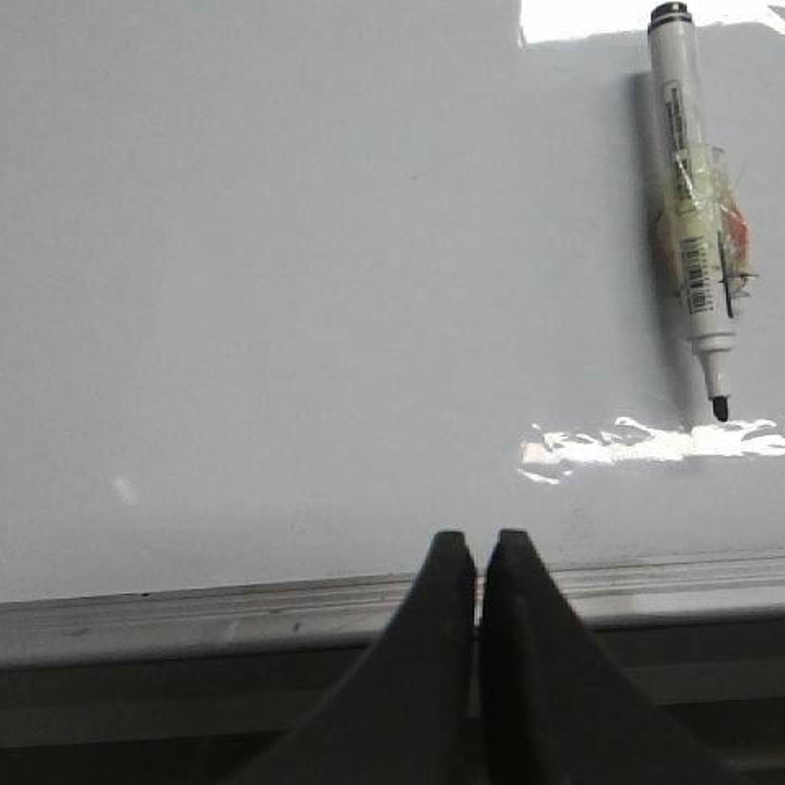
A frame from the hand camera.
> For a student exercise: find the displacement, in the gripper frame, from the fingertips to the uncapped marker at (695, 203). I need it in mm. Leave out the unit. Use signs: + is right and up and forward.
(+69, +29, +154)
